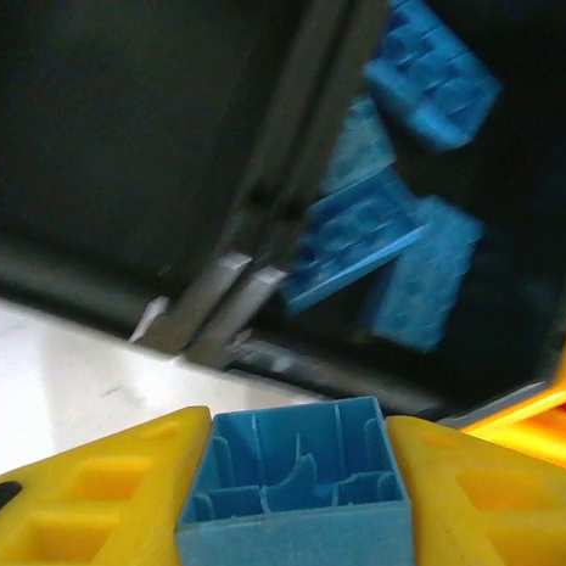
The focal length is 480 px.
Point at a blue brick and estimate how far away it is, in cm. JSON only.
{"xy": [412, 301], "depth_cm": 20.9}
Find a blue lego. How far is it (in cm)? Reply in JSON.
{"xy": [297, 499], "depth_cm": 8.5}
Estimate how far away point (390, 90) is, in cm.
19.7
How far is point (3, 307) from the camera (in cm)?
17.4
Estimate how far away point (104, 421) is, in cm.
19.0
